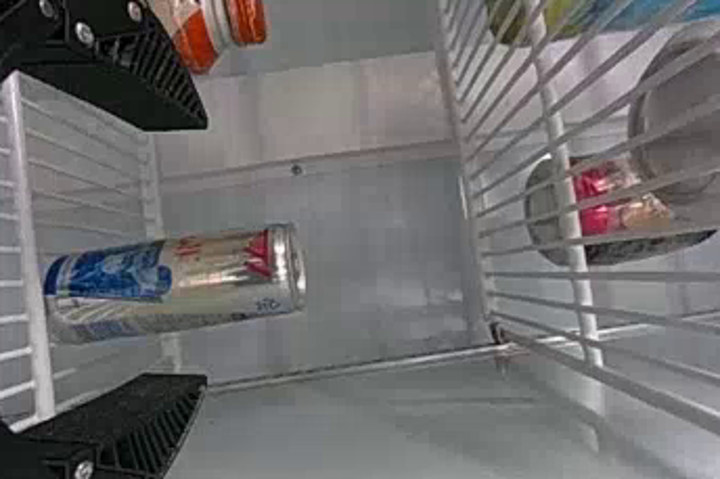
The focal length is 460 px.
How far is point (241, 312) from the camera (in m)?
0.248
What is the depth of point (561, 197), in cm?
23.7
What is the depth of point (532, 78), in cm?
41.2
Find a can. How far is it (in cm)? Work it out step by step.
Location: (178, 283)
Opposite edges: (44, 301), (301, 267)
Size in the image = √((301 - 44)² + (301 - 267)²) = 259 px
Actual size ≈ 13.6 cm
Distance from the camera = focal length × actual size / size in the image = 460 × 13.6 / 259 = 24.2 cm
